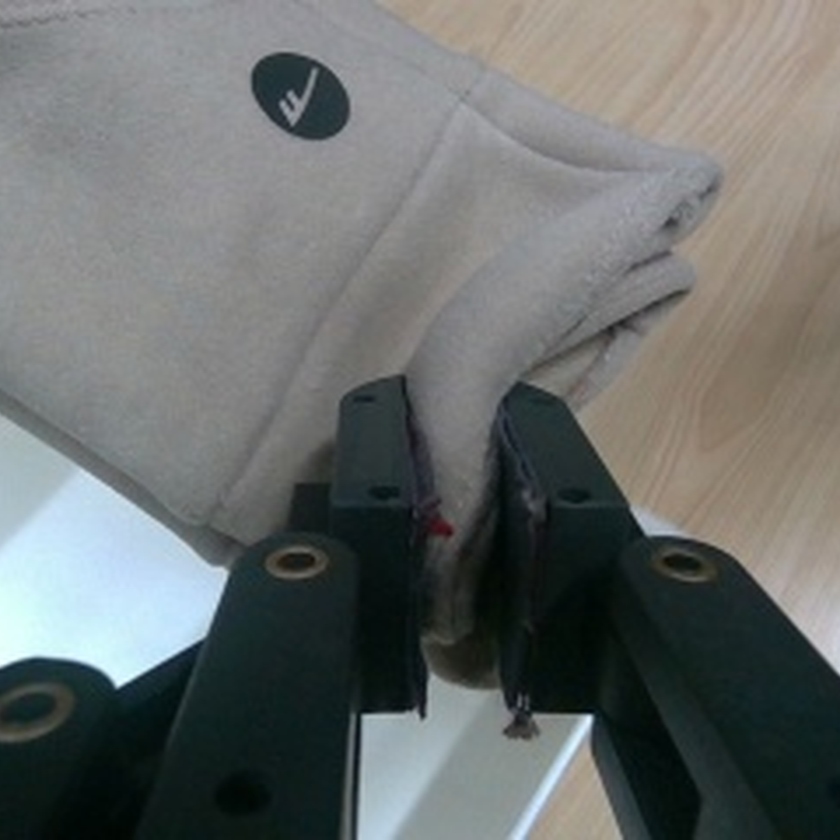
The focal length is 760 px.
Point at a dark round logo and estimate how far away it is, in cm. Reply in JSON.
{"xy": [299, 92], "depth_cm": 14.8}
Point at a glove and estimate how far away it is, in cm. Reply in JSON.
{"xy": [187, 211], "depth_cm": 13.4}
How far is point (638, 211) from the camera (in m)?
0.119
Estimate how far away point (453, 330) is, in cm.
11.6
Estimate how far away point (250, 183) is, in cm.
13.8
